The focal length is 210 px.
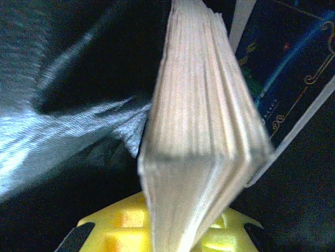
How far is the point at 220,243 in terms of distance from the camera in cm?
5.9

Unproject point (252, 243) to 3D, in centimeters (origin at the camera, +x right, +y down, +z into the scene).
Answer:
(2.3, 3.1, 5.5)

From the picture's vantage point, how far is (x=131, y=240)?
59 mm

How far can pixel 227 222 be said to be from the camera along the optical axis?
0.065 meters

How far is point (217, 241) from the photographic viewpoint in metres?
0.059

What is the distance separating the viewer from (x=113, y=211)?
0.071 meters

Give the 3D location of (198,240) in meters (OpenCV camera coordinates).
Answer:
(0.009, 0.032, 0.057)

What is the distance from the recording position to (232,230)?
6.0 centimetres

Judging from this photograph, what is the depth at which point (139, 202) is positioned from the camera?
0.078m

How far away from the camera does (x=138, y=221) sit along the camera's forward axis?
0.072 m

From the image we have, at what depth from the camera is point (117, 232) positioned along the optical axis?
5.9cm
